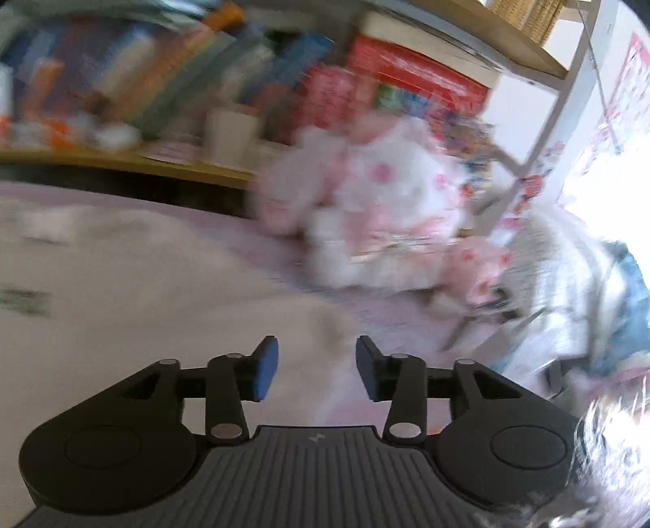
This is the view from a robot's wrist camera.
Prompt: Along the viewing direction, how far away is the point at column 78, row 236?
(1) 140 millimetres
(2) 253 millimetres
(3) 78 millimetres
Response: 2

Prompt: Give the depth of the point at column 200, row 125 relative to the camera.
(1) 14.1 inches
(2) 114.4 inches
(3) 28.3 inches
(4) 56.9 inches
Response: 1

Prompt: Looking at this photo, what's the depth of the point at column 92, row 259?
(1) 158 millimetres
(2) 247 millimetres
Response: 2

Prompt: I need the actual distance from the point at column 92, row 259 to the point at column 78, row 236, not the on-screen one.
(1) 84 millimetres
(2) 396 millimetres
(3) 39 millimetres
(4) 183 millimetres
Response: 3

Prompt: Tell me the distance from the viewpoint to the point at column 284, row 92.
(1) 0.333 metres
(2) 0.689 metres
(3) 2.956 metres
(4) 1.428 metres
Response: 1

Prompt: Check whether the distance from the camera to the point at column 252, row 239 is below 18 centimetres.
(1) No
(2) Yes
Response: 1

